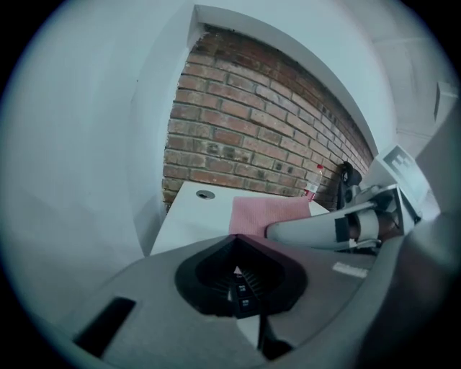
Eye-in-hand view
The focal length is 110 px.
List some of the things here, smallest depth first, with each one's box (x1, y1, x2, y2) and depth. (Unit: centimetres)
- pink cloth: [229, 197, 310, 237]; 11.6 cm
- clear plastic bottle: [302, 164, 324, 201]; 47.0 cm

